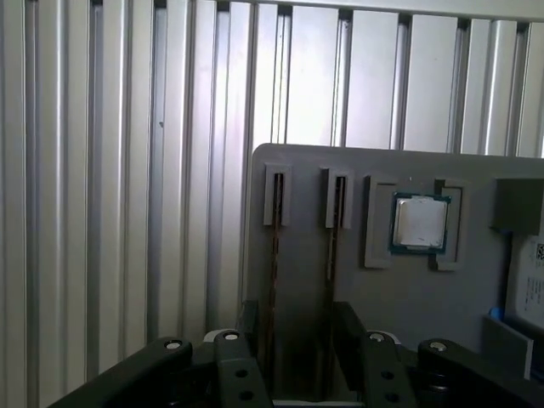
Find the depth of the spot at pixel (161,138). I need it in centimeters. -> around 21.8 centimeters
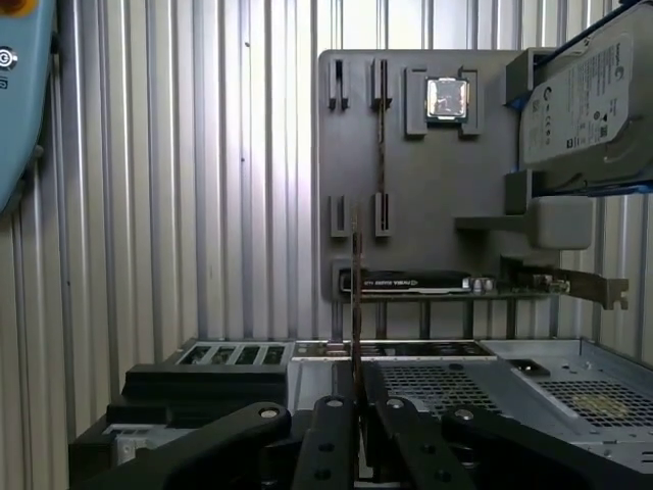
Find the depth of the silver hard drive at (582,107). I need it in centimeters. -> around 26.3 centimeters
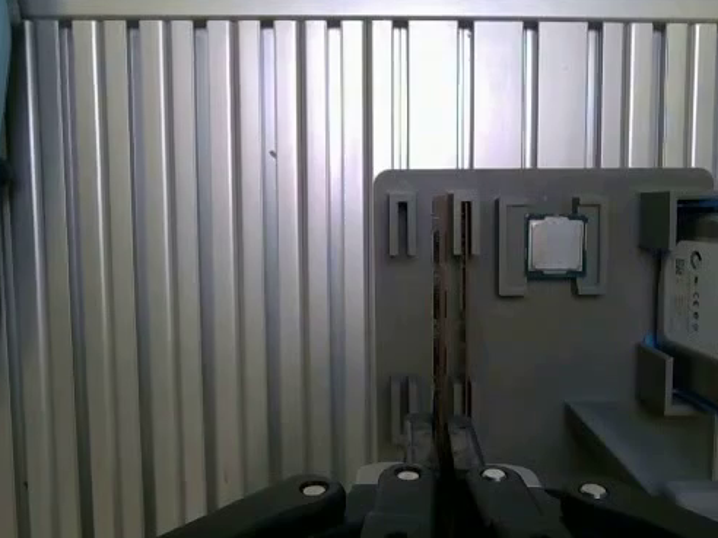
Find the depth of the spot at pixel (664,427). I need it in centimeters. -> around 34.7 centimeters
